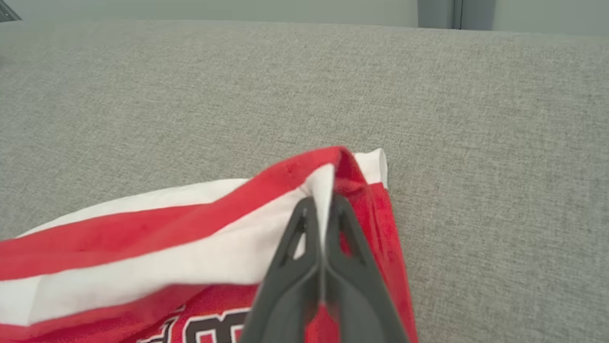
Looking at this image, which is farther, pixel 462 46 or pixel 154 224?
pixel 462 46

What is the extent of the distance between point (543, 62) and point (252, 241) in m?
0.176

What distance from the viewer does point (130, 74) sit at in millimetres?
278

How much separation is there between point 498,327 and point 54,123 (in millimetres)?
285

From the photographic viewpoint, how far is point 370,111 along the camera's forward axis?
0.658 ft

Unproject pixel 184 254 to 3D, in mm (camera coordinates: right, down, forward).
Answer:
(-39, 27, 127)

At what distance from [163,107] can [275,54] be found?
78 millimetres

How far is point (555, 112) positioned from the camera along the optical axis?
0.174m

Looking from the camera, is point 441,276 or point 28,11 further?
point 28,11

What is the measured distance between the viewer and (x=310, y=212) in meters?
0.094

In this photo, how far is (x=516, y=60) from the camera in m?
0.201

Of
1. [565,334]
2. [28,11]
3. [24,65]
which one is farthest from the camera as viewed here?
[28,11]

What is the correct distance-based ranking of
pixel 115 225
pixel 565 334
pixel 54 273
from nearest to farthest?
pixel 565 334, pixel 54 273, pixel 115 225

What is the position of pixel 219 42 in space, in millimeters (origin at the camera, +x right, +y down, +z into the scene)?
(-59, -92, 278)

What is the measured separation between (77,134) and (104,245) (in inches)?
4.72

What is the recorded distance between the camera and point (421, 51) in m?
0.223

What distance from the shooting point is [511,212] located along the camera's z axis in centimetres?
15.1

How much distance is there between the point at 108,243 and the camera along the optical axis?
0.529 feet

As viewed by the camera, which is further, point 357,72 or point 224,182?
point 357,72

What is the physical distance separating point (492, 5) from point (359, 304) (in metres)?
0.528

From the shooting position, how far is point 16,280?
0.152 m

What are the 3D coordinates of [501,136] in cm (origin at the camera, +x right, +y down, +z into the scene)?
(8.9, -1.6, 17.3)

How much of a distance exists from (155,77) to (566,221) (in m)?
0.250
